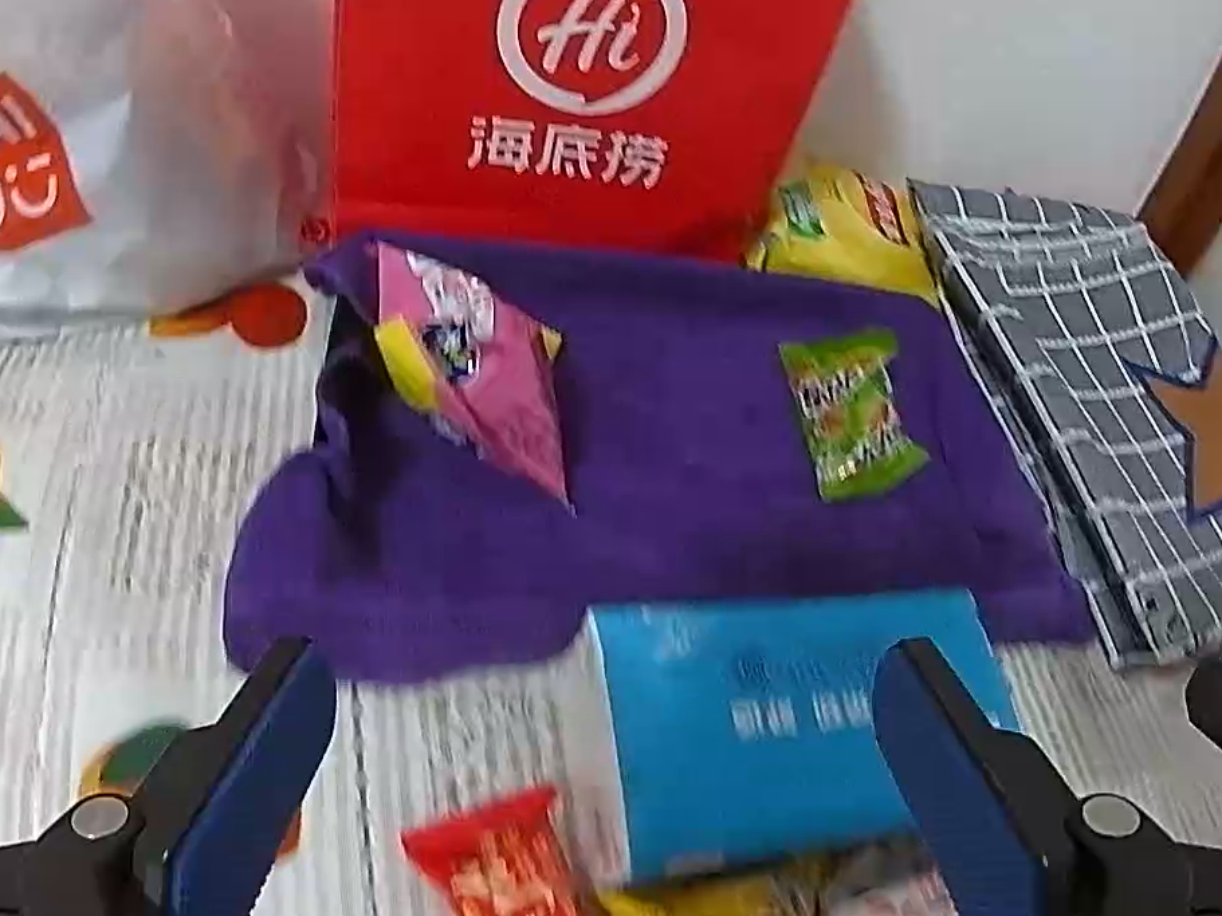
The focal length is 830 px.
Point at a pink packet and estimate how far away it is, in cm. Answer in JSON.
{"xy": [483, 372], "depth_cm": 32.1}
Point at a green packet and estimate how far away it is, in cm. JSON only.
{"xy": [847, 419], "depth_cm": 38.0}
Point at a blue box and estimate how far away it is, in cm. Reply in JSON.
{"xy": [753, 746], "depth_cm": 23.7}
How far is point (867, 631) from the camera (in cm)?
27.4
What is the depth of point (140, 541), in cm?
29.6
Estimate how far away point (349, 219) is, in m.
0.39
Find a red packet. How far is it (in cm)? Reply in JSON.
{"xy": [513, 895], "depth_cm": 22.5}
